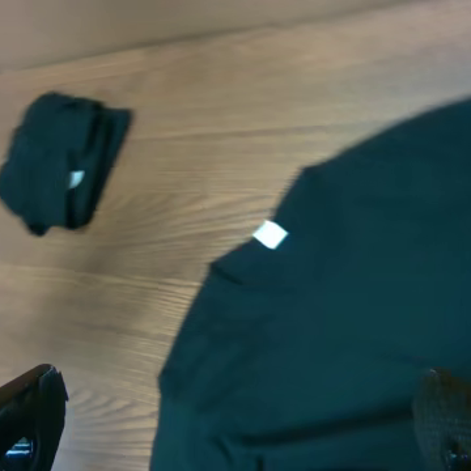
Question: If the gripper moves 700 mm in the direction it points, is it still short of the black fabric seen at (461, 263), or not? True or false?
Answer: false

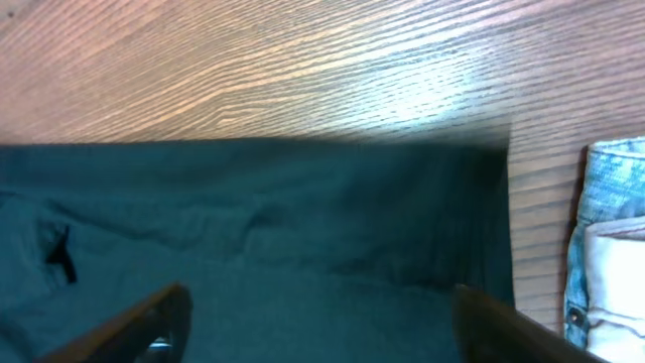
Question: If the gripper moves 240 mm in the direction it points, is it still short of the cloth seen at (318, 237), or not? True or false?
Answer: false

